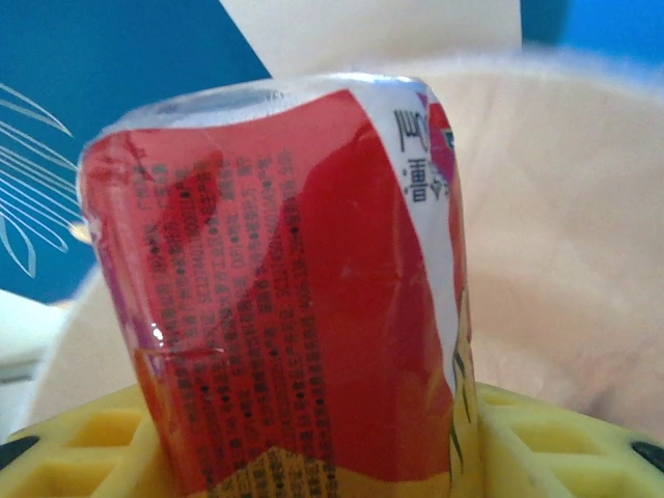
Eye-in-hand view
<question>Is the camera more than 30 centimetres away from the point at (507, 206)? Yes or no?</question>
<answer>no</answer>
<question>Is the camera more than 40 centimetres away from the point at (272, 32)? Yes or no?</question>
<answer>no</answer>
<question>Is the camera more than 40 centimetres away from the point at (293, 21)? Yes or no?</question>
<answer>no</answer>
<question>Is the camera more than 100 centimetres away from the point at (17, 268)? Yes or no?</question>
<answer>no</answer>
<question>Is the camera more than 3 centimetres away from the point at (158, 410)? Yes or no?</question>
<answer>yes</answer>
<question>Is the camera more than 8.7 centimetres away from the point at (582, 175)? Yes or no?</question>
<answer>yes</answer>
